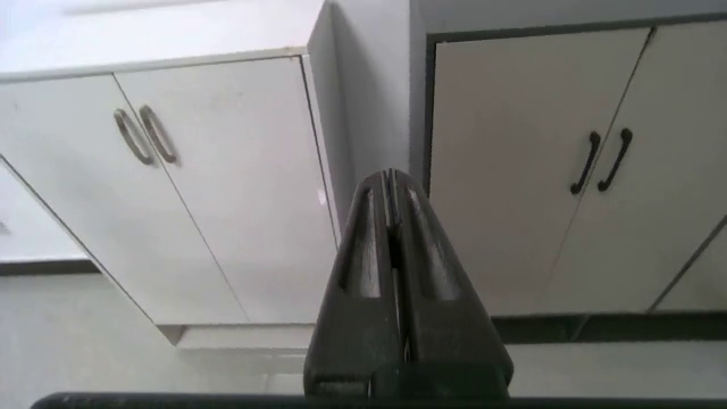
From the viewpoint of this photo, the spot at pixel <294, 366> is 980 mm away.
